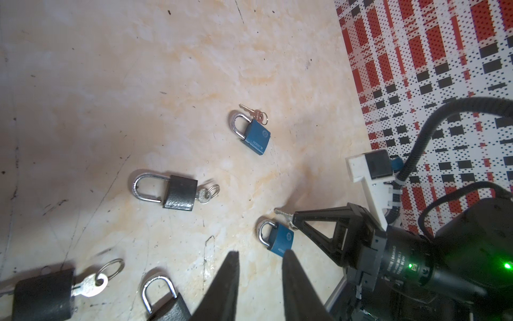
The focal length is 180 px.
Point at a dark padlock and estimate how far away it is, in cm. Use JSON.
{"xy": [52, 298], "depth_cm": 12.8}
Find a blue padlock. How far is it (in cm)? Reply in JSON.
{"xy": [255, 137], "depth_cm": 25.1}
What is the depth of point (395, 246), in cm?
20.8
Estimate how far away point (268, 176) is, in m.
0.27
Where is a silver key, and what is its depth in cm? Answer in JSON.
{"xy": [86, 288], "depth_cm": 14.4}
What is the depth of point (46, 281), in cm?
12.9
